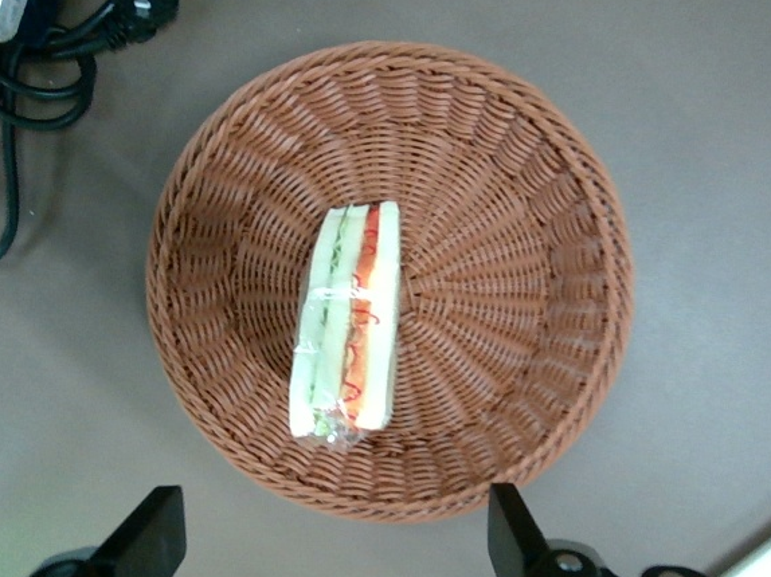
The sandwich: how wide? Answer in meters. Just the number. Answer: 0.053
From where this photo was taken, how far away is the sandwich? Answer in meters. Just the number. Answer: 0.278
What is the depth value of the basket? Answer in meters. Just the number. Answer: 0.312
